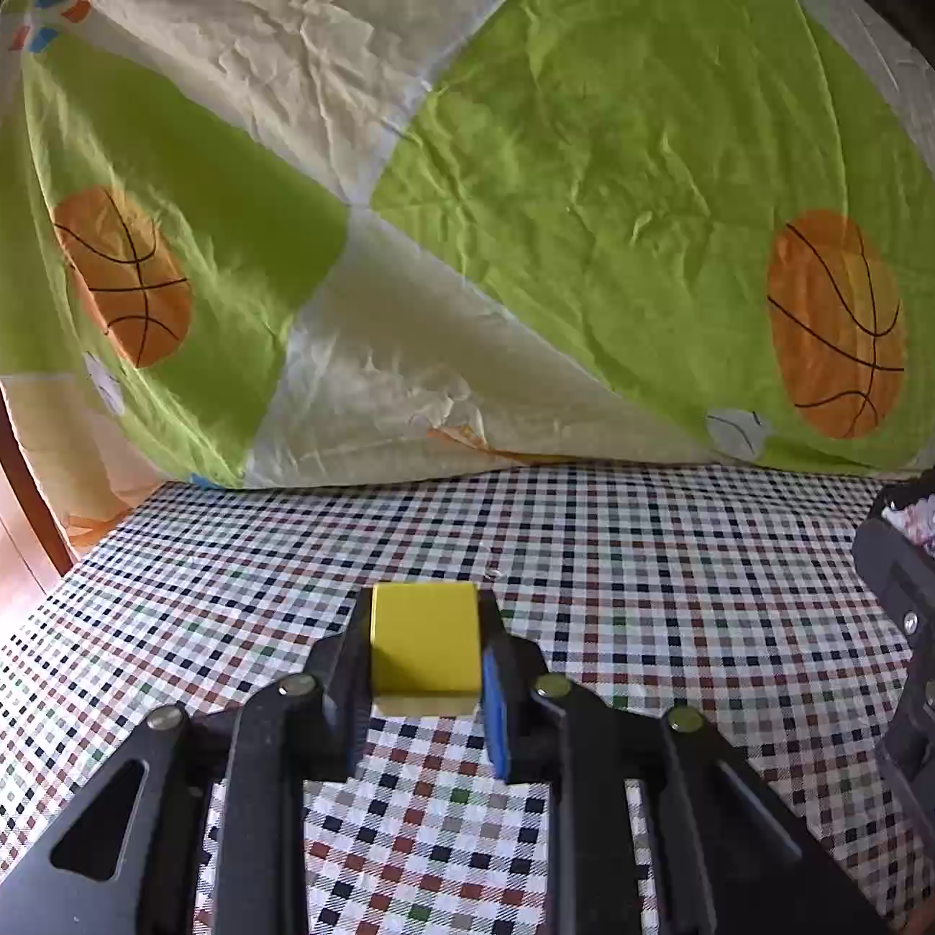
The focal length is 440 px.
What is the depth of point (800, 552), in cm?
20.0
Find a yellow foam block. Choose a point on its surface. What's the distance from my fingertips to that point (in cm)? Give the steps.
Where the fingertips would meet: pixel (423, 606), depth ≈ 13.1 cm
Yellow foam block: pixel (423, 624), depth ≈ 9.4 cm
Ahead = object depth - fingertip depth = 9.4 - 13.1 = -3.7 cm
Right of the fingertips ≈ 0.0 cm
Down from the fingertips ≈ -0.6 cm
Straight-line distance = sqrt(ahead^2 + right^2 + down^2) = sqrt((-3.7)^2 + 0.0^2 + (-0.6)^2) = 3.7 cm
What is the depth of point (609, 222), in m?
0.189
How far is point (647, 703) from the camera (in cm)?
15.1
